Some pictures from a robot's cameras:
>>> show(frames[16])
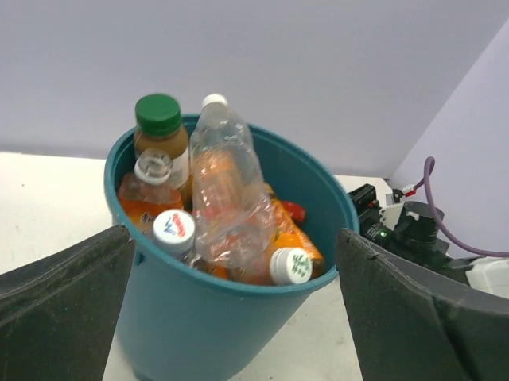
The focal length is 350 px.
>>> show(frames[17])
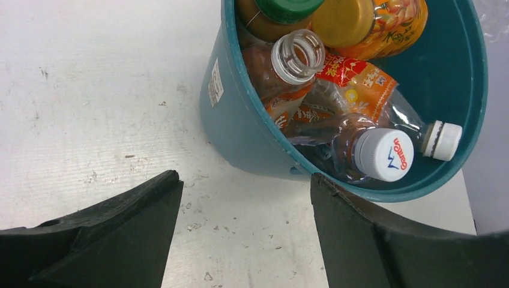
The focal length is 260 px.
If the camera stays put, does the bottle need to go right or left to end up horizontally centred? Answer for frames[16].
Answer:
right
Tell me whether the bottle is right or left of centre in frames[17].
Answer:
right
